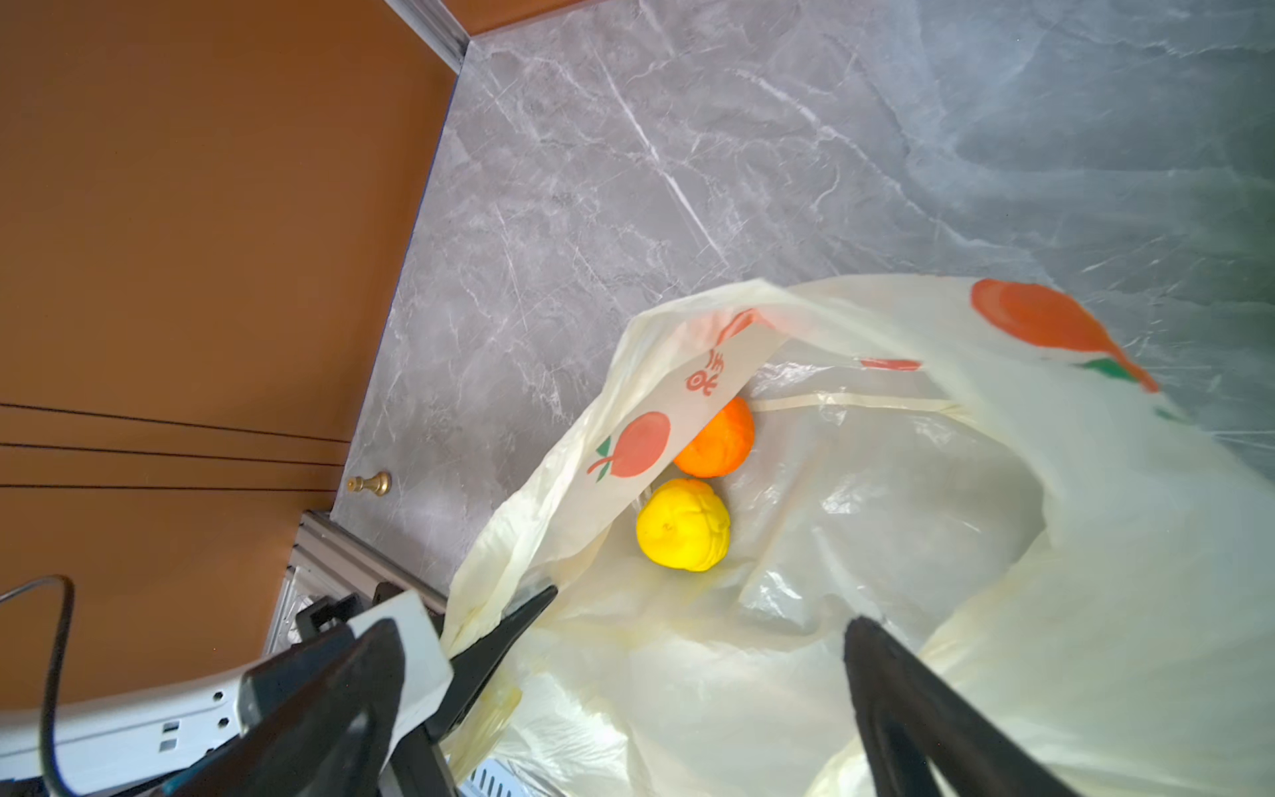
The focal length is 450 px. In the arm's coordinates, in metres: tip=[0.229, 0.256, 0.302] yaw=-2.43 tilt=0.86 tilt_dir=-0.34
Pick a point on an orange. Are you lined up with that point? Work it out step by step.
Orange: at (718, 442)
Spot straight below the gripper: (808, 543)
Offset right in the image: about -0.050 m
Offset up in the image: about 0.069 m
Image right, in the arm's axes = (cos(yaw), sin(yaw)) = (cos(-2.43), sin(-2.43)) = (-0.757, -0.653)
Image up, in the arm's axes = (-sin(yaw), cos(yaw)) = (0.653, -0.757)
Move = offset right * image right + offset up * image up = -0.050 * (-0.757, -0.653) + 0.069 * (0.653, -0.757) = (0.083, -0.020) m
Target = tip + move = (0.229, 0.256) + (0.083, -0.020) = (0.312, 0.236) m
Distance to move = sqrt(0.083^2 + (-0.020)^2) = 0.085 m
Lined up (within 0.02 m)? 0.085 >= 0.02, so no
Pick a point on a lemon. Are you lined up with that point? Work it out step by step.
Lemon: at (682, 525)
Spot straight below the gripper: (808, 543)
Offset right in the image: about -0.078 m
Offset up in the image: about 0.013 m
Image right, in the arm's axes = (cos(yaw), sin(yaw)) = (cos(-2.43), sin(-2.43)) = (-0.757, -0.653)
Image up, in the arm's axes = (-sin(yaw), cos(yaw)) = (0.653, -0.757)
Move = offset right * image right + offset up * image up = -0.078 * (-0.757, -0.653) + 0.013 * (0.653, -0.757) = (0.068, 0.041) m
Target = tip + move = (0.229, 0.256) + (0.068, 0.041) = (0.297, 0.297) m
Distance to move = sqrt(0.068^2 + 0.041^2) = 0.079 m
Lined up (within 0.02 m)? 0.079 >= 0.02, so no
